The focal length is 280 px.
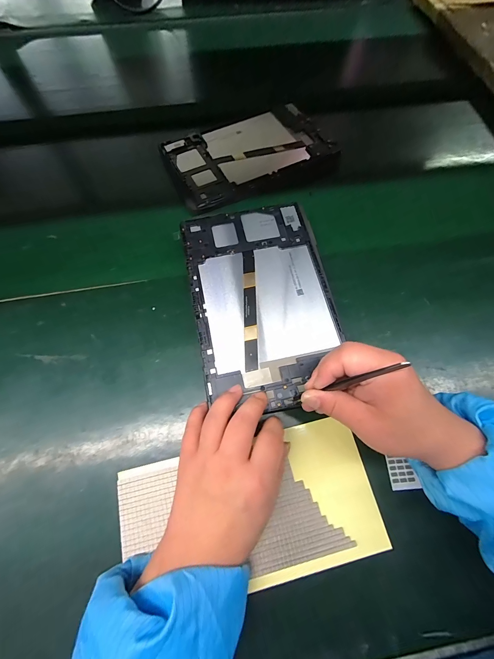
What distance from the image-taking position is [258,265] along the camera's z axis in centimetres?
32.4

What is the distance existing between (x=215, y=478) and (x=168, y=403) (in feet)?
0.345

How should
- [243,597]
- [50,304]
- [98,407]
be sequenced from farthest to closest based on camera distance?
[50,304] > [98,407] > [243,597]

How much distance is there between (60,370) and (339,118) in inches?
25.23

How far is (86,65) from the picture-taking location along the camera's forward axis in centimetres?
69.0

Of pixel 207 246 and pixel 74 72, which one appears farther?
pixel 74 72

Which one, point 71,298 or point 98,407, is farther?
point 71,298

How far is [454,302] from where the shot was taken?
348mm

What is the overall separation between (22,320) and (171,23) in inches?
29.29

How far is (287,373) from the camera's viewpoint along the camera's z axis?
282 mm

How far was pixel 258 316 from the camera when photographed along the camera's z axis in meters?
0.302

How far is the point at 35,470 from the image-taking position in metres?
0.270

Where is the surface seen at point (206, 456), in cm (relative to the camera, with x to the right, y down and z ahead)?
(-3.3, 10.3, 22.7)

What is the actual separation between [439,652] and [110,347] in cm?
40.5

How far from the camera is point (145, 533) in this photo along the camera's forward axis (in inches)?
9.96

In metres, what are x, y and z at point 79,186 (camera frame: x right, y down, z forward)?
(-0.511, -0.438, 0.844)

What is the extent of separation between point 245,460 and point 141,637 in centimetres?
11.3

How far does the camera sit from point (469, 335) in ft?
1.087

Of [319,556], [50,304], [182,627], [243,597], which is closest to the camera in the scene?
[182,627]

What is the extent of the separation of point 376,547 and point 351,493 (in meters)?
0.045

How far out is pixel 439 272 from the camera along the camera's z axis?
1.187 ft

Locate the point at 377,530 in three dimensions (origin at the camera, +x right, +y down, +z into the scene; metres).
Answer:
(0.119, 0.184, 0.260)
